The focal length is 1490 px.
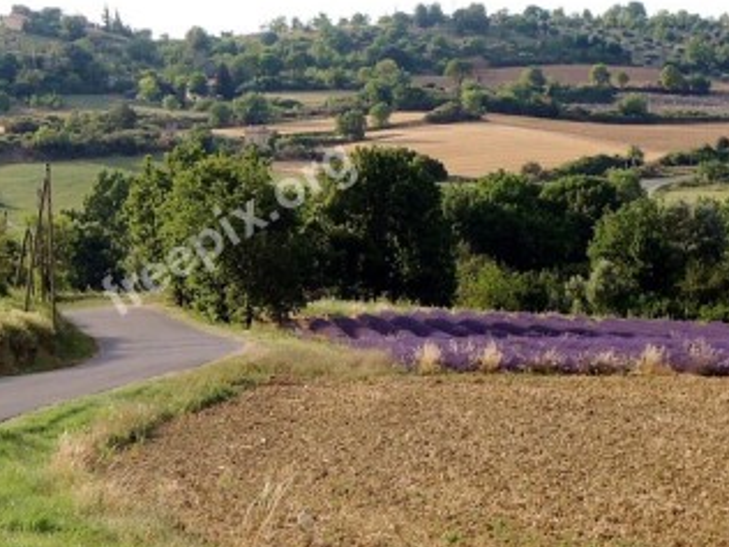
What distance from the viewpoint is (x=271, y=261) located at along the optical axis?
5405cm

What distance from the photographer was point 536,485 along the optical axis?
21533mm

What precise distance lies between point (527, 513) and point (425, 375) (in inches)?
741

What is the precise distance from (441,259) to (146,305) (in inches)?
606

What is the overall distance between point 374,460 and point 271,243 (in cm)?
3079

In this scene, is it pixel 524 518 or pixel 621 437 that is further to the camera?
pixel 621 437

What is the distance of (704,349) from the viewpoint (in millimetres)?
40132

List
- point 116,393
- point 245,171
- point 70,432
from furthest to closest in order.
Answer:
point 245,171 > point 116,393 > point 70,432

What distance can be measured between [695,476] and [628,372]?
16711 millimetres

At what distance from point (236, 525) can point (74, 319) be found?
46.9 m

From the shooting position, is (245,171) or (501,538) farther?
(245,171)

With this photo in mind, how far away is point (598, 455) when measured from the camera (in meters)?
24.3

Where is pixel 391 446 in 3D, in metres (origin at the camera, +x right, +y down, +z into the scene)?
(0.45, 2.96, 25.51)

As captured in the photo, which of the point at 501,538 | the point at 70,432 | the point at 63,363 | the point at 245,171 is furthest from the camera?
the point at 245,171

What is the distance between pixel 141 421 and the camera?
2725cm

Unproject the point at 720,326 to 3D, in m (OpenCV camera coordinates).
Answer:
(12.29, 1.84, 52.22)

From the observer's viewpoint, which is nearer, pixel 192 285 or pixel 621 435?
pixel 621 435

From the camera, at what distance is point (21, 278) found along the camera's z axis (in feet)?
239

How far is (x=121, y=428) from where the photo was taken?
2604 cm

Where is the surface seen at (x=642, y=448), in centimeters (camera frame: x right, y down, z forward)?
(463, 293, 2511)

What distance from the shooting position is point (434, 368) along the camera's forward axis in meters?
38.3

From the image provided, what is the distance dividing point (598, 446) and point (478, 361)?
13.4 meters

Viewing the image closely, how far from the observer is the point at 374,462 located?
2366 centimetres
